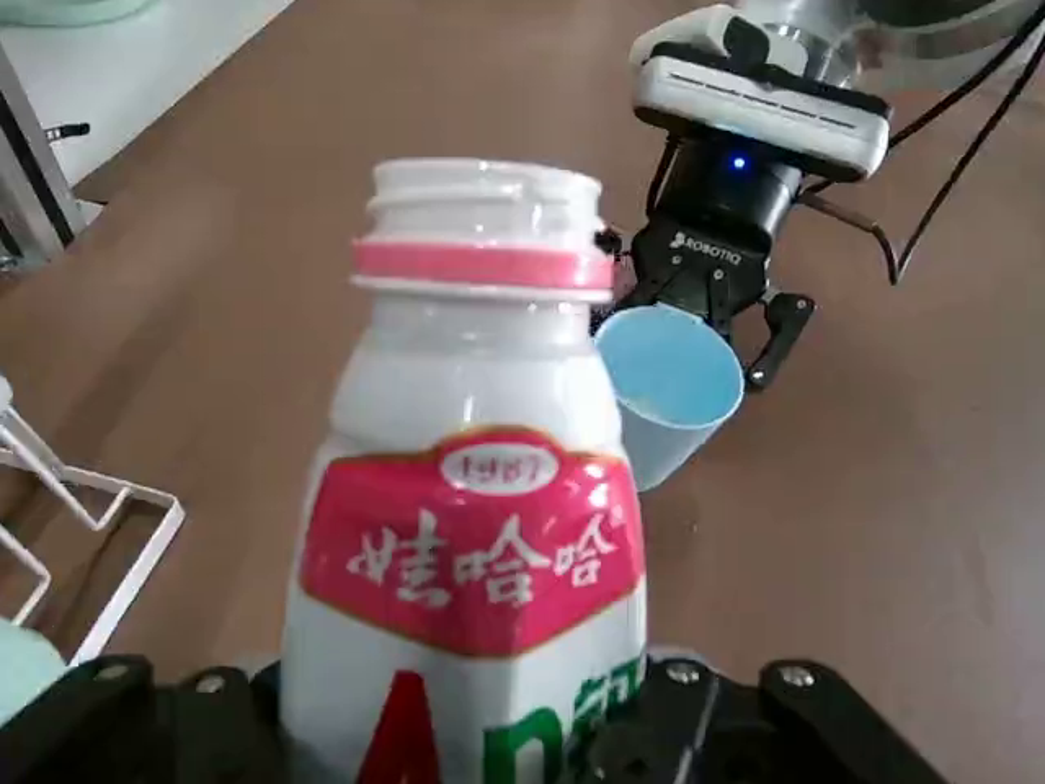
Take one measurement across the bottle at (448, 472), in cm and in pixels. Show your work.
Real size ≈ 4.3 cm
Edges: (314, 467), (631, 479)
Size in the image = √((631 − 314)² + (479 − 467)²) = 317 px
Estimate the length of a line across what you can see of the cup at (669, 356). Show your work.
Real size ≈ 7.9 cm
Edges: (655, 306), (695, 451)
Size in the image = √((695 − 655)² + (451 − 306)²) = 150 px
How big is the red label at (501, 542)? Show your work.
Real size ≈ 4.5 cm
Edges: (306, 542), (640, 542)
Size in the image = 640 − 306 = 334 px
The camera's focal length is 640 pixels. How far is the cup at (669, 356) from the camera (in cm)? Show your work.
Distance from the camera = focal length × real size / size in the image = 640 × 7.9 / 150 = 33.7 cm
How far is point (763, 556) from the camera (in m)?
0.348
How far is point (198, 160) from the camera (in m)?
0.471
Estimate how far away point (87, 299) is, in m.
0.377
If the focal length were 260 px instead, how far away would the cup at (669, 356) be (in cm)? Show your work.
Distance from the camera = focal length × real size / size in the image = 260 × 7.9 / 150 = 13.7 cm
